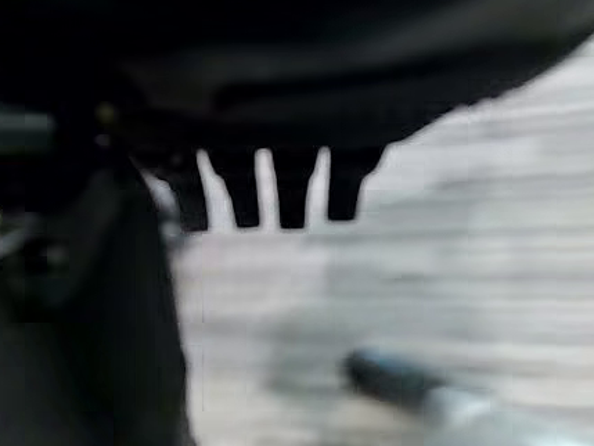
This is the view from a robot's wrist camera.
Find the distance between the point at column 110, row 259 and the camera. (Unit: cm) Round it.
6 cm.
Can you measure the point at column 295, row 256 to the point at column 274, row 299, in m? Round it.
0.07 m.
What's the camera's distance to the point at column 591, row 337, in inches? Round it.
20 in.
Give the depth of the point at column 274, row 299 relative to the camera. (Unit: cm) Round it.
63 cm.
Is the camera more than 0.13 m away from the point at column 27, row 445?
No.
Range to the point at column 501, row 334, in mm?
526 mm.
